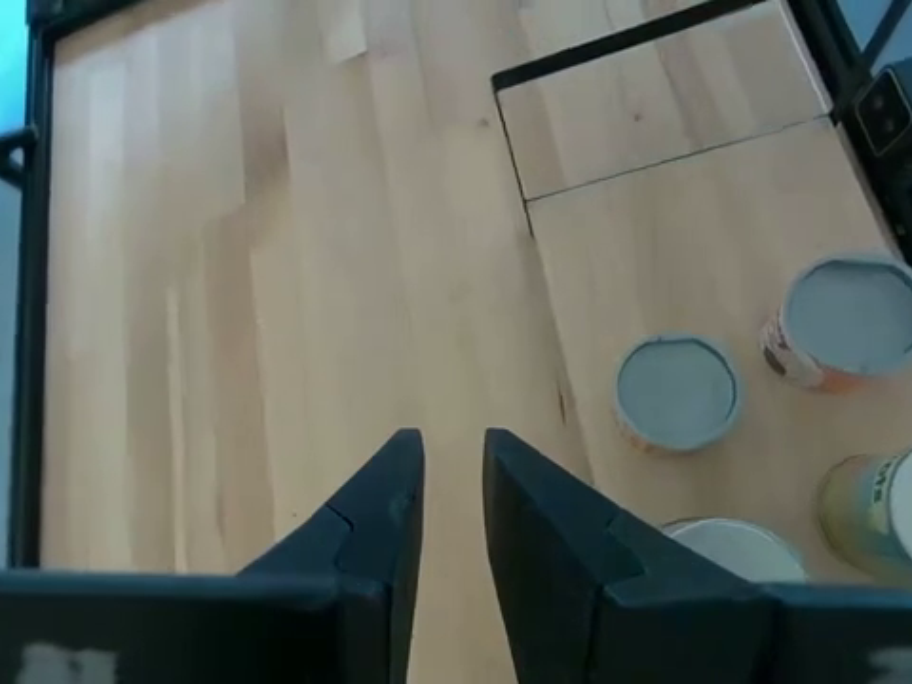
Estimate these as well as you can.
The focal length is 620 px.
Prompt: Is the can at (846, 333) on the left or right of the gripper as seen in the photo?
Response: Right

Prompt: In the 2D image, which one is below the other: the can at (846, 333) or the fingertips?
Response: The fingertips

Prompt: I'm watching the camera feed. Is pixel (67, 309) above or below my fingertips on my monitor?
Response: Above

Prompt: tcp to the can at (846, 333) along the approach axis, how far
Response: Approx. 8.0 in

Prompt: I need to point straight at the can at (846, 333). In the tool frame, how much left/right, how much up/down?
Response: 8.8 in right; 1.8 in down

